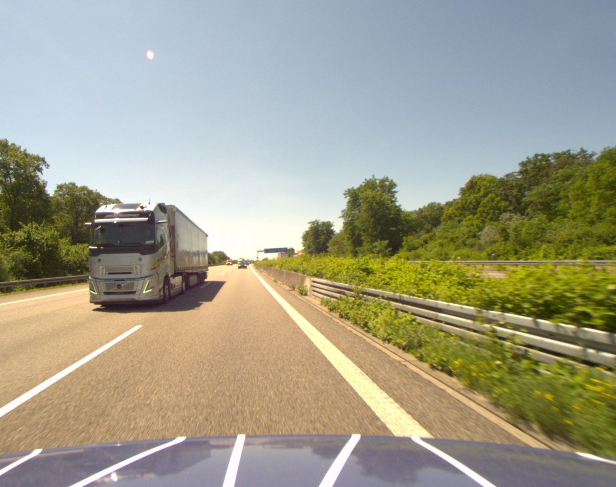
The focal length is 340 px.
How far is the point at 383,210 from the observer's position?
227 ft

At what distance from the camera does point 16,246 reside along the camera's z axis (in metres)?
23.3

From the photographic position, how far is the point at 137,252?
10510mm

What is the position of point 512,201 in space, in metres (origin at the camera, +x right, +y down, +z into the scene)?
(40.64, -8.31, 80.60)

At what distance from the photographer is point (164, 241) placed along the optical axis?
39.4ft

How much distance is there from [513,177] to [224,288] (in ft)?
277

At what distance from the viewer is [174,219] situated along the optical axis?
1370 cm

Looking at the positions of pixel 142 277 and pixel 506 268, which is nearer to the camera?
pixel 142 277

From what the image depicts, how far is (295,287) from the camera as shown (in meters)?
17.5

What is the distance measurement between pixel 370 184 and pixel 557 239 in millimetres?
47299

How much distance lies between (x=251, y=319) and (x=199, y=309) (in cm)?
310

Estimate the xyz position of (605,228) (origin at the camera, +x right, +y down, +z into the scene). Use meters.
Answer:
(23.37, -0.95, 33.04)

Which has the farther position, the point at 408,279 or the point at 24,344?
the point at 408,279

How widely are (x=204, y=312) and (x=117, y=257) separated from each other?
11.4 ft

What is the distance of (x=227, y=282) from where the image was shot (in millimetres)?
24278

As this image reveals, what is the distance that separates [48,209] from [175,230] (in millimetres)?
55804

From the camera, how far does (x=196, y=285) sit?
21.0 meters

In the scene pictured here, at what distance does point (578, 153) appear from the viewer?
246 feet

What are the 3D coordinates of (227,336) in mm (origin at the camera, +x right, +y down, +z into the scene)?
(-1801, 2051, 7173)

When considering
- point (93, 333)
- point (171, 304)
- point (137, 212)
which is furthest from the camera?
point (171, 304)

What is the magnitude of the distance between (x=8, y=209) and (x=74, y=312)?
64.0 meters

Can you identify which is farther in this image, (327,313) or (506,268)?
(506,268)

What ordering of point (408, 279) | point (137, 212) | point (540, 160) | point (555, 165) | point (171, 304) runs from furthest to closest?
point (540, 160) → point (555, 165) → point (171, 304) → point (137, 212) → point (408, 279)
